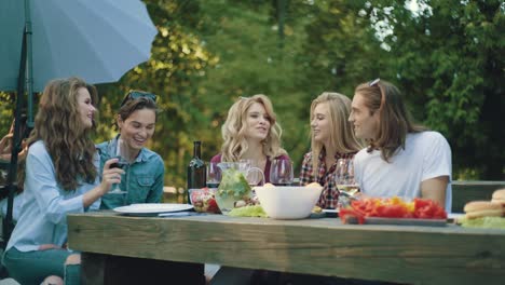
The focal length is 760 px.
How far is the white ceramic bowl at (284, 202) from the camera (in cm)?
247.3
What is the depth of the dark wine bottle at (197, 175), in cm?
338.9
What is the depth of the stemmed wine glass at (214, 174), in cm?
303.3
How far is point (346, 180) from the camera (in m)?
2.736
